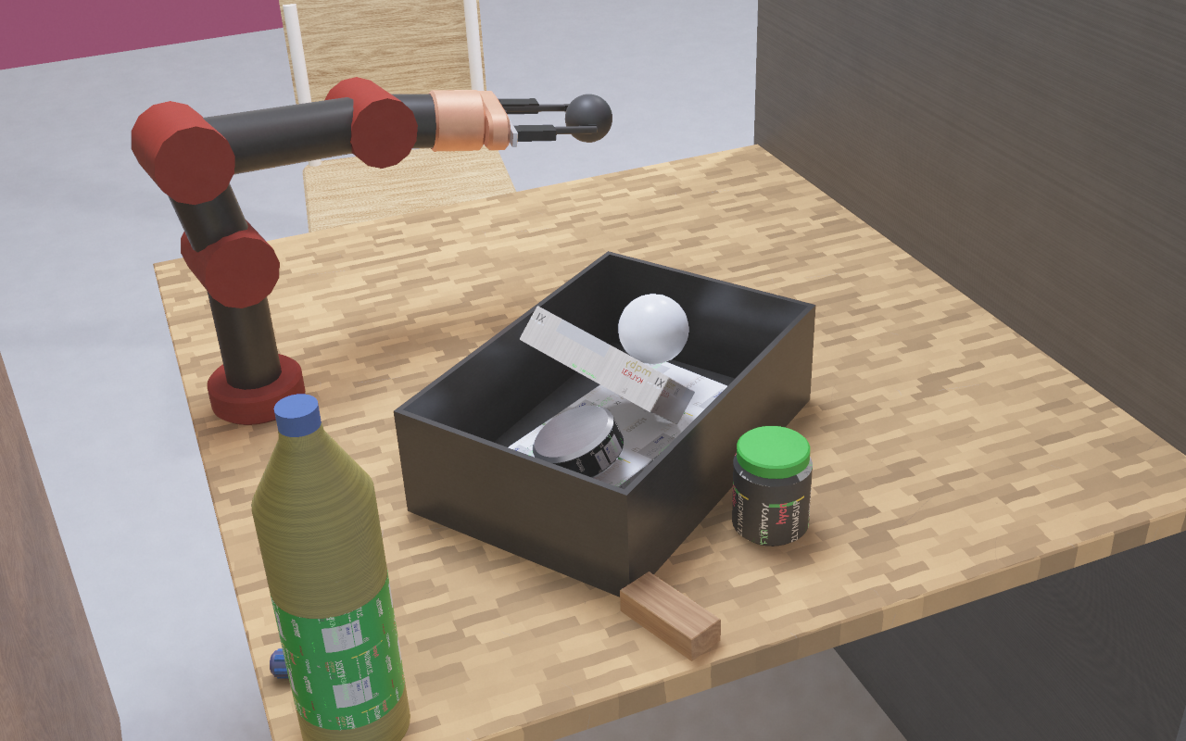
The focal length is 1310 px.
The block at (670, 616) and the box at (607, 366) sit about 0.3 m from each other.
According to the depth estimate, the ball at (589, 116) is 1.5 m from the camera.
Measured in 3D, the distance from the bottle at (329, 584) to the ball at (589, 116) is 0.8 m.
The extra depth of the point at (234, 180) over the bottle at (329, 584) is 3.1 m.
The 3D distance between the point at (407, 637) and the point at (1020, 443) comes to 0.7 m.
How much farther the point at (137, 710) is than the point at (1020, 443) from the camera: 0.8 m.
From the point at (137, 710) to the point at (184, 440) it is 0.8 m.
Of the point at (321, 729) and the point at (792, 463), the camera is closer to the point at (321, 729).
